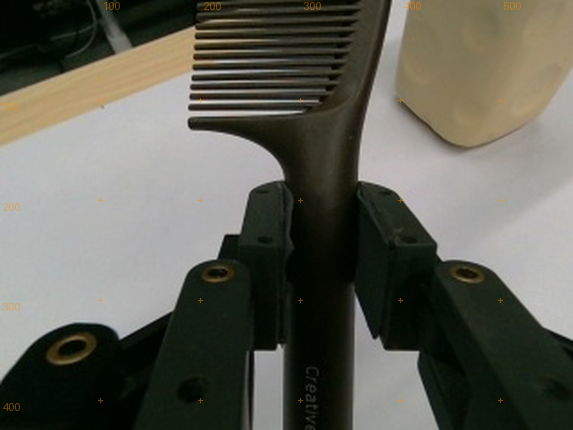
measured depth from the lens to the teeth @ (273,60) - 99mm
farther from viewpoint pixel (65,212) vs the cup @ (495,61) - pixel (65,212)
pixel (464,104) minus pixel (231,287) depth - 153mm
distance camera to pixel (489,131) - 236mm
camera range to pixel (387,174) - 243mm
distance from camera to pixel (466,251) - 211mm
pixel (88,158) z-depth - 268mm
